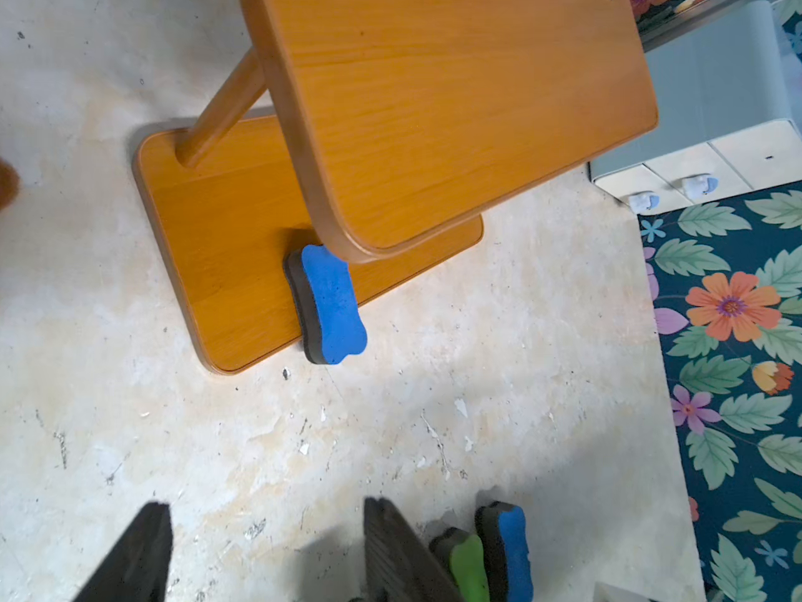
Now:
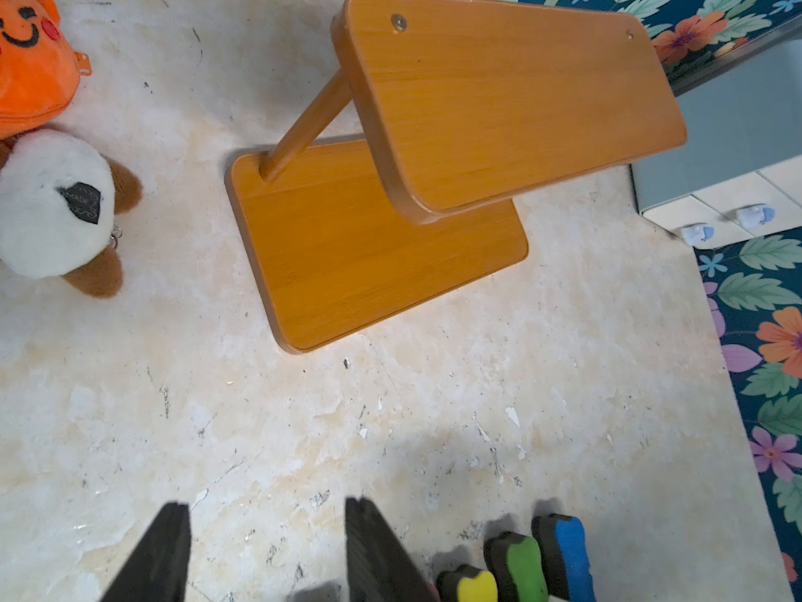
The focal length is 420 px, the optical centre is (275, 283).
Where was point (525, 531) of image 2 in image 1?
[469, 525]
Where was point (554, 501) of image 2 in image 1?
[497, 488]
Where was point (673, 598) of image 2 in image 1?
[598, 558]
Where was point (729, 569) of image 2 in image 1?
[645, 522]
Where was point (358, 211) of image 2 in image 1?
[300, 197]
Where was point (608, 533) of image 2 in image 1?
[545, 510]
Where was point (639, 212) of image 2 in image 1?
[592, 179]
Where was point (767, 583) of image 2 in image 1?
[675, 528]
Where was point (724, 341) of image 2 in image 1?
[656, 305]
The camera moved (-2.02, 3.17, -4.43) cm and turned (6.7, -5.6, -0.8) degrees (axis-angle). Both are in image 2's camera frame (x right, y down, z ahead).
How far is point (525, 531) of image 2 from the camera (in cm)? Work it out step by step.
Match in image 1: (469, 525)
Lens distortion: small, but non-square pixels can throw off triangulation
Depth: about 34.6 cm
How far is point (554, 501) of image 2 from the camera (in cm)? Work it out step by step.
Match in image 1: (497, 488)
Lens distortion: small, but non-square pixels can throw off triangulation
Depth: about 36.9 cm
